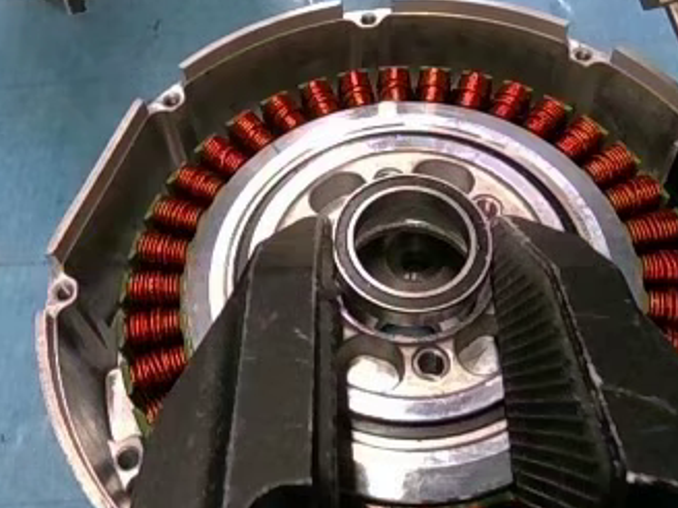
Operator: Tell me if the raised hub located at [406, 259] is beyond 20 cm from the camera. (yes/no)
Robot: no
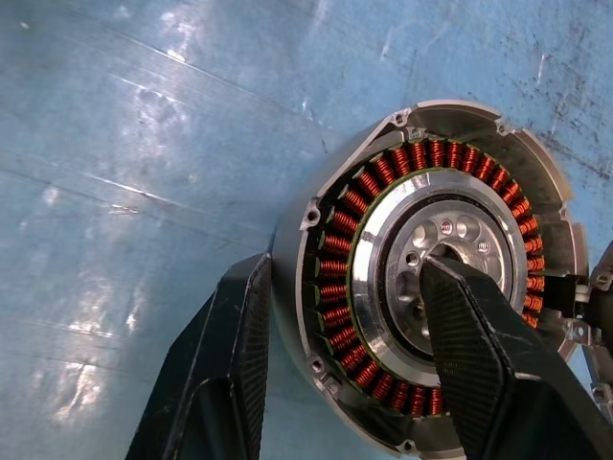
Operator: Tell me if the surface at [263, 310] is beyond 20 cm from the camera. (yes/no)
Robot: no
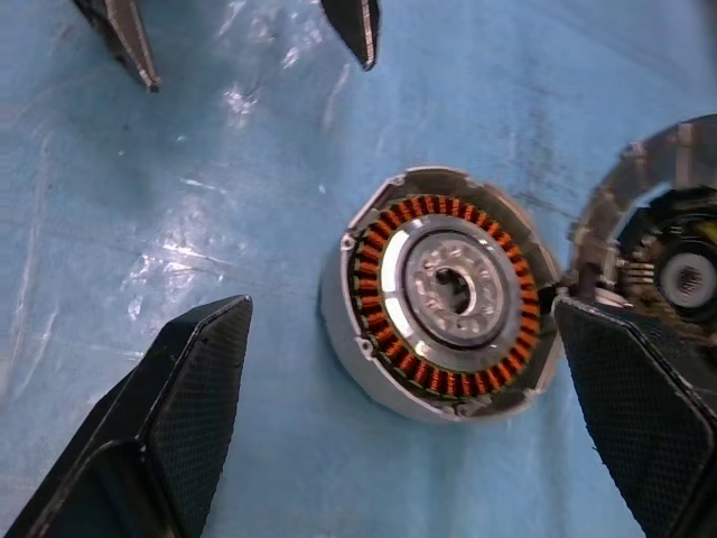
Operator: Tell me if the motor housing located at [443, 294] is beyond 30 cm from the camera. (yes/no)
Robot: no
